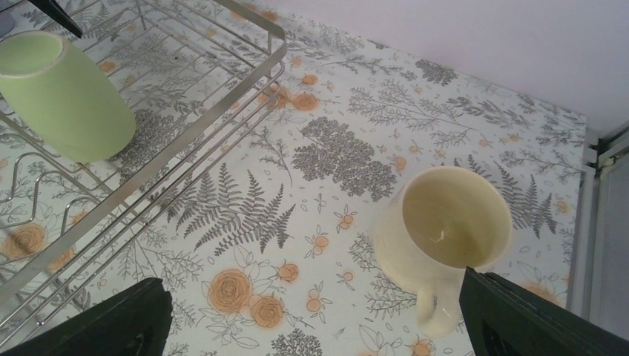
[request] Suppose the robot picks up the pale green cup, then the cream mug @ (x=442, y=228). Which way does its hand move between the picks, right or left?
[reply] right
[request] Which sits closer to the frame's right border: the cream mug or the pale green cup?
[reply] the cream mug
